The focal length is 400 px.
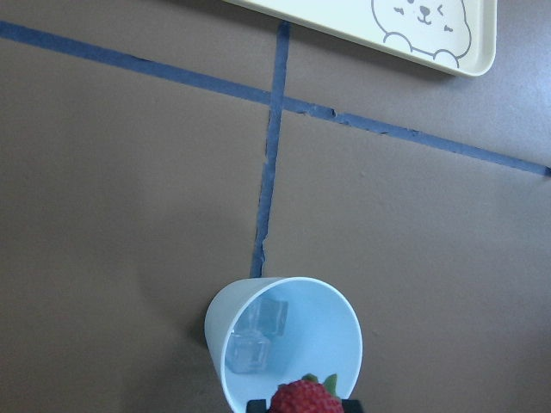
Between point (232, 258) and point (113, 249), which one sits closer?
point (113, 249)

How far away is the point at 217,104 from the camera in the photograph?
27.4 cm

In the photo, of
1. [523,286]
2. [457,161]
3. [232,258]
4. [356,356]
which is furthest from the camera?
[523,286]

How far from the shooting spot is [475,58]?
372 mm

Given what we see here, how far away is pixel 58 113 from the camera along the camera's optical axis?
0.772 ft

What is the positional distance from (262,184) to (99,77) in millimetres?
123

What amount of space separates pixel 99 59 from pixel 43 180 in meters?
0.081

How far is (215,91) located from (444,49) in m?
0.219

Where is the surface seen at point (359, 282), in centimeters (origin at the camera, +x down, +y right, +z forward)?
(5.8, 6.5, 31.2)

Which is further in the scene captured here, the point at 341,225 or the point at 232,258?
the point at 341,225

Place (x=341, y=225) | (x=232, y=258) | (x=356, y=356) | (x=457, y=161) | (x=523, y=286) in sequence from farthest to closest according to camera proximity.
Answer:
(x=523, y=286)
(x=457, y=161)
(x=341, y=225)
(x=232, y=258)
(x=356, y=356)

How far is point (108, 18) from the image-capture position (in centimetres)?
24.9

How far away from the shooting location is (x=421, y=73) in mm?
347

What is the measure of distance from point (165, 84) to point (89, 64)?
0.045 metres

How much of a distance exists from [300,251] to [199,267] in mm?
75

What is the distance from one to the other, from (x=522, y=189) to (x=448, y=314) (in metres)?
0.150

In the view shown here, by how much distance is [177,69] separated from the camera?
0.264 meters

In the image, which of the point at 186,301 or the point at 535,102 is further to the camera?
the point at 535,102

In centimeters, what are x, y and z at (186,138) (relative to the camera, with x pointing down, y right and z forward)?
(-4.7, -5.9, 26.4)

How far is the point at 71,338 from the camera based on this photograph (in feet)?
0.761

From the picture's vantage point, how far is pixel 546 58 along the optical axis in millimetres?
417

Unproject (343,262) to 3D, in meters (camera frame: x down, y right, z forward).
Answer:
(0.041, 0.052, 0.307)

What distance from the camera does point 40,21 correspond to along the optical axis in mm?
234
